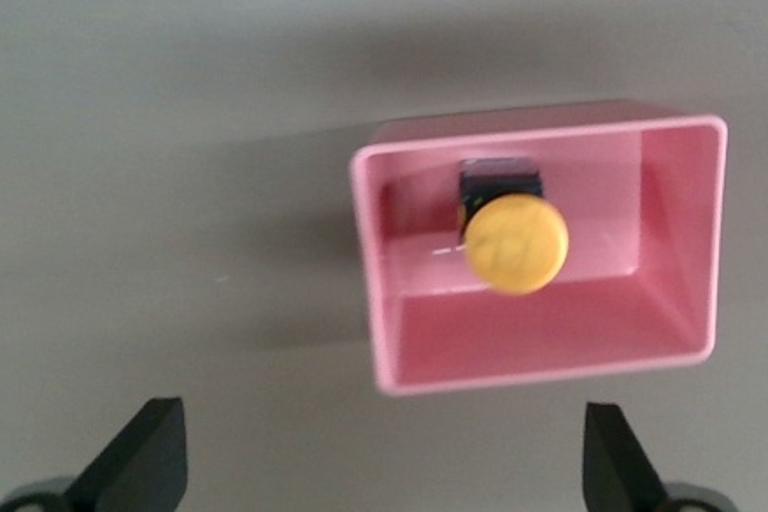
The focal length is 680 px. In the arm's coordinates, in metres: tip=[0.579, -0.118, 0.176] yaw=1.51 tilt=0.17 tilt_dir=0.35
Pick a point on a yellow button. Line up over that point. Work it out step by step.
Yellow button: at (514, 241)
Where the gripper would land: (386, 228)
Error right in the picture ≈ 0.049 m
Error up in the picture ≈ 0.008 m
Picture right, in the arm's axes = (cos(yaw), sin(yaw)) = (cos(1.51), sin(1.51)) = (0.061, 0.998)
Picture up, in the arm's axes = (-sin(yaw), cos(yaw)) = (-0.998, 0.061)
Move = error right * picture right + error up * picture up = 0.049 * (0.061, 0.998) + 0.008 * (-0.998, 0.061) = (-0.005, 0.049) m
Goal = tip + move = (0.579, -0.118) + (-0.005, 0.049) = (0.574, -0.069) m
Length of the move = sqrt((-0.005)^2 + 0.049^2) = 0.049 m
Lined up already (within 0.02 m)? 0.049 >= 0.02, so no
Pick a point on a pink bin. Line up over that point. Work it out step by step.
Pink bin: at (632, 170)
Where the gripper would land: (386, 228)
Error right in the picture ≈ 0.122 m
Error up in the picture ≈ 0.011 m
Picture right, in the arm's axes = (cos(yaw), sin(yaw)) = (cos(1.51), sin(1.51)) = (0.061, 0.998)
Picture up, in the arm's axes = (-sin(yaw), cos(yaw)) = (-0.998, 0.061)
Move = error right * picture right + error up * picture up = 0.122 * (0.061, 0.998) + 0.011 * (-0.998, 0.061) = (-0.004, 0.122) m
Goal = tip + move = (0.579, -0.118) + (-0.004, 0.122) = (0.575, 0.004) m
Length of the move = sqrt((-0.004)^2 + 0.122^2) = 0.122 m
Lined up already (within 0.02 m)? 0.122 >= 0.02, so no
